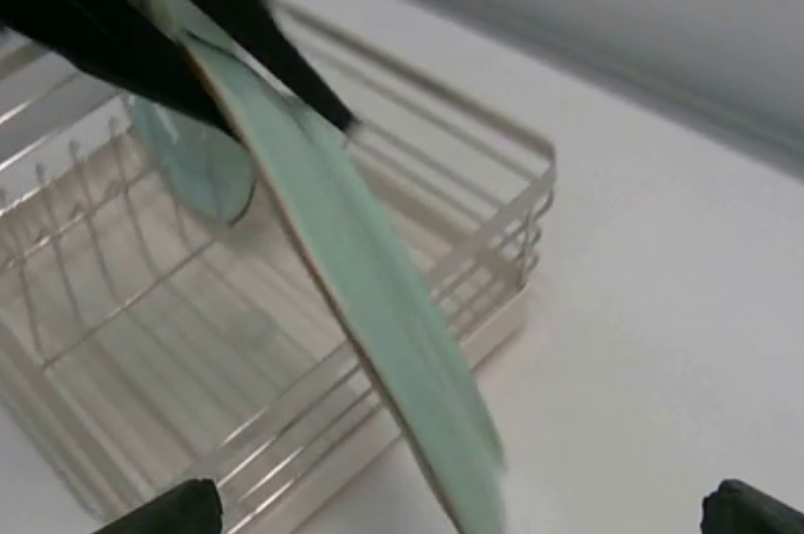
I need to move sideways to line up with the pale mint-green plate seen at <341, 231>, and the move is 2.7 cm to the left.
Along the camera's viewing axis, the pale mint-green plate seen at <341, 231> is 18.3 cm out.
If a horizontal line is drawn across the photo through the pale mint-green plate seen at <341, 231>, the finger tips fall below it.
